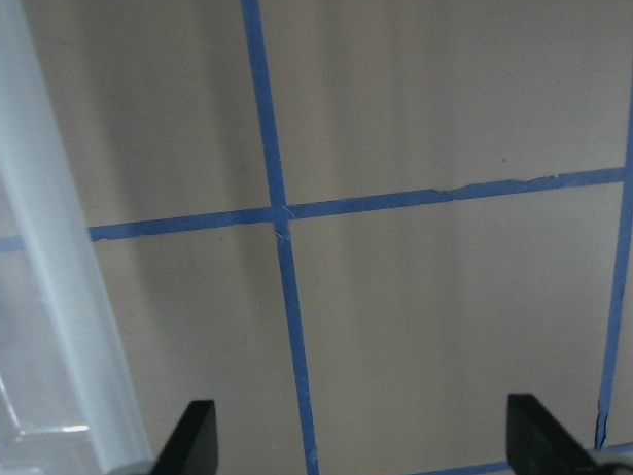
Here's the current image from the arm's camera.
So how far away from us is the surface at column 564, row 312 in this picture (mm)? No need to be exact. Approx. 353 mm.
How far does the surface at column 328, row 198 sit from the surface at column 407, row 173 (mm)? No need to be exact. Approx. 53 mm.
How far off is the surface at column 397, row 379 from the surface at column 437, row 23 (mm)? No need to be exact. Approx. 249 mm.
